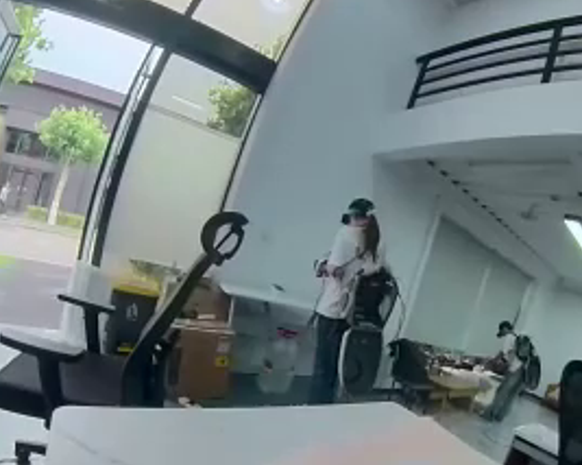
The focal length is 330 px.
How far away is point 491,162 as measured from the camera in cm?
278.9

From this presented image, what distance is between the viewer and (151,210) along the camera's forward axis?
2.85 meters

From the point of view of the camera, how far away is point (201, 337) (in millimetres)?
2060

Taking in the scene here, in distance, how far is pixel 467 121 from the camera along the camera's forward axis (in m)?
2.33

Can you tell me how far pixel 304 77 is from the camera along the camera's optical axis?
3036mm

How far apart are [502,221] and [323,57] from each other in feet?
10.04

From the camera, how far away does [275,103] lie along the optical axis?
297.6 cm

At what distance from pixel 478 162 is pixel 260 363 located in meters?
2.73

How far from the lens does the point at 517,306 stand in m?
4.25

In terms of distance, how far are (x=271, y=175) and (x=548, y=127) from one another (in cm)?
212.5

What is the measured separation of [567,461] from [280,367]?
6.881 feet

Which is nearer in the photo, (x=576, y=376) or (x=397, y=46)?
(x=576, y=376)

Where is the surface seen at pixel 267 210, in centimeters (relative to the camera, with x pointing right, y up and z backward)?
(-20.2, 18.4, -295.7)

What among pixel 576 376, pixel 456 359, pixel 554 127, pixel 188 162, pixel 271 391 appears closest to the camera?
pixel 576 376

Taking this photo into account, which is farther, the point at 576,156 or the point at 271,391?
the point at 271,391

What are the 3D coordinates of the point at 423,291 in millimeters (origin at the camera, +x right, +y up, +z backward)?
(1587, -669, -3739)

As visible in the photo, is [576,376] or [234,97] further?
[234,97]

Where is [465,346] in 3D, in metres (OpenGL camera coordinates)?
(2.470, -1.565, -4.070)

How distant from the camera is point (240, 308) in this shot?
256.2 centimetres

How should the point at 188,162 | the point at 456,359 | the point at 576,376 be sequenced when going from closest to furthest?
1. the point at 576,376
2. the point at 188,162
3. the point at 456,359

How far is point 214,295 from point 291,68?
6.584ft

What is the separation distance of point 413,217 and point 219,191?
1.98 m

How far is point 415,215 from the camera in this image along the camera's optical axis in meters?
3.52
